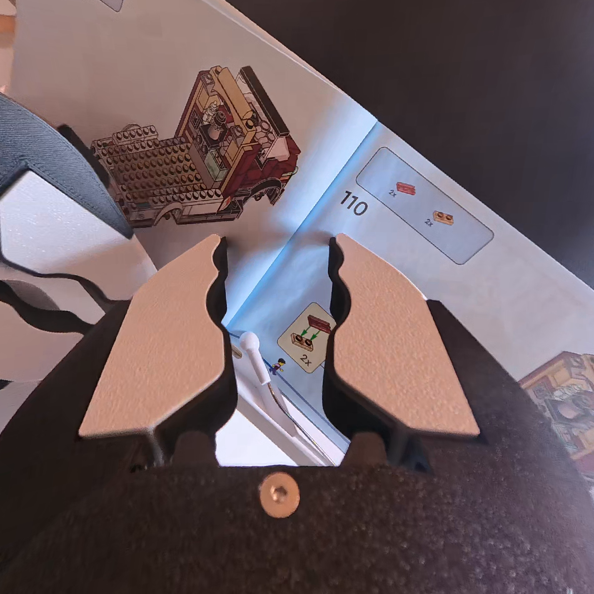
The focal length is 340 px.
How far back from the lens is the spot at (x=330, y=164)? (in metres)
About 0.125 m.
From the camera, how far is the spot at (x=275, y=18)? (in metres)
Roughly 0.114 m.
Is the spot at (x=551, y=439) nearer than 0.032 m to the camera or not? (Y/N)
N
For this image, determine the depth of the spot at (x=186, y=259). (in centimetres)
Somewhere near 10.7 cm.
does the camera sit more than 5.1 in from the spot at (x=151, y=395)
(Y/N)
N
